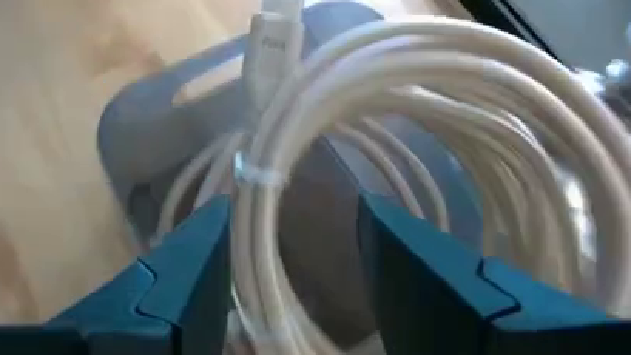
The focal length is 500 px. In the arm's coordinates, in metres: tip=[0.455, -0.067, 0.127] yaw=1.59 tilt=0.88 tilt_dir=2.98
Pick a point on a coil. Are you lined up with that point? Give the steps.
Coil: pixel (445, 107)
Where the gripper would land, going straight down: (252, 281)
Offset right in the picture ≈ 0.065 m
Offset up in the picture ≈ 0.059 m
Picture right, in the arm's axes = (cos(yaw), sin(yaw)) = (cos(1.59), sin(1.59)) = (-0.019, 1.000)
Picture up, in the arm's axes = (-sin(yaw), cos(yaw)) = (-1.000, -0.019)
Move = offset right · picture right + offset up · picture up = 0.065 · (-0.019, 1.000) + 0.059 · (-1.000, -0.019) = (-0.060, 0.064) m
Goal = tip + move = (0.455, -0.067) + (-0.060, 0.064) = (0.395, -0.003) m
Length of the move = √((-0.060)² + 0.064²) = 0.088 m
Lined up (within 0.02 m)? 0.088 ≥ 0.02, so no
